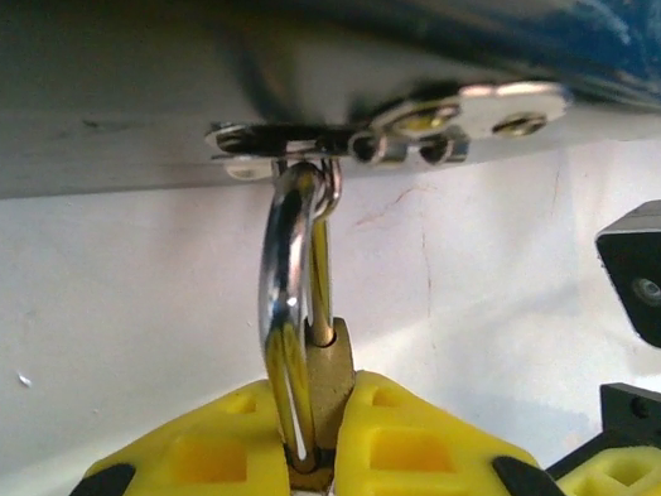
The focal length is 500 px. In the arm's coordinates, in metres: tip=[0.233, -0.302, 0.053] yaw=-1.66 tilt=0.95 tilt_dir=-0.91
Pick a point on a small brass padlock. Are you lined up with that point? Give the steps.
Small brass padlock: pixel (331, 364)
Spot straight below the gripper: (213, 379)
Gap right in the image: about -0.004 m
Gap up in the image: about 0.009 m
Image right, in the arm's axes = (cos(yaw), sin(yaw)) = (cos(-1.66), sin(-1.66)) = (-0.089, -0.996)
Image up, in the arm's axes = (-sin(yaw), cos(yaw)) = (0.996, -0.089)
Move = gap right * image right + gap up * image up = -0.004 * (-0.089, -0.996) + 0.009 * (0.996, -0.089) = (0.009, 0.003) m
Goal = tip + move = (0.233, -0.302) + (0.009, 0.003) = (0.242, -0.299) m
Distance to move = sqrt(0.009^2 + 0.003^2) = 0.009 m
Lined up (within 0.02 m)? 0.009 < 0.02, so yes
